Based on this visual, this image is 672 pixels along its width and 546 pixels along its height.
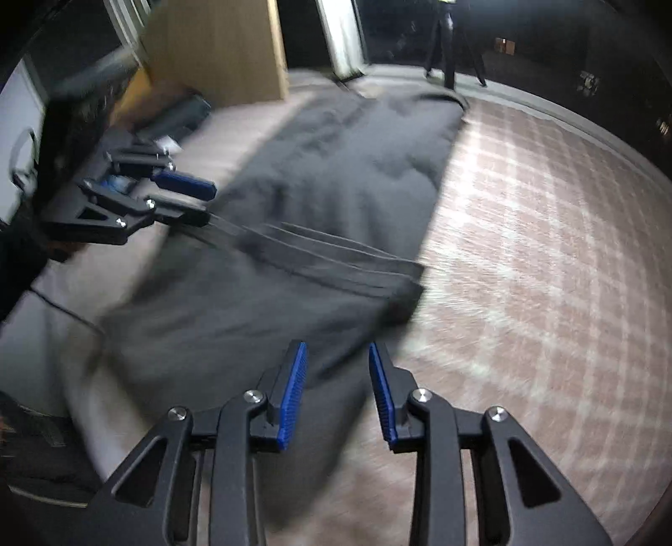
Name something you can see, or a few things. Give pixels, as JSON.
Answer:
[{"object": "wooden panel", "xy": [227, 50]}, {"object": "tripod", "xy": [449, 45]}]

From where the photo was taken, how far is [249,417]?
0.223ft

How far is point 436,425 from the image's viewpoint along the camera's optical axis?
6.2 cm

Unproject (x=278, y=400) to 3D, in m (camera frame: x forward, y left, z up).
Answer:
(0.077, 0.018, -0.039)

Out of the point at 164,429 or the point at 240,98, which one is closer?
the point at 164,429

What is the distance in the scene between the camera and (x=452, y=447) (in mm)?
52

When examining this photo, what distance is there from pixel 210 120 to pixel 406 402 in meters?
0.711

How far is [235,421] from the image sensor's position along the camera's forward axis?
64 mm

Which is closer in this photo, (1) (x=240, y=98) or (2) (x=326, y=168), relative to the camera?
(2) (x=326, y=168)

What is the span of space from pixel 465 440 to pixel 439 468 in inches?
0.86

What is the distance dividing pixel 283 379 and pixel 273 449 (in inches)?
1.11

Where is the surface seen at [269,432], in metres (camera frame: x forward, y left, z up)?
(0.065, 0.019, -0.045)

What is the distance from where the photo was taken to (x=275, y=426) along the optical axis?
6.8 cm

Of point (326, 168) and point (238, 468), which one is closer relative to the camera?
point (238, 468)

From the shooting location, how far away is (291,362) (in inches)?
3.91

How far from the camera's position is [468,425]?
0.064 metres

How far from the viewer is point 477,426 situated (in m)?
0.063
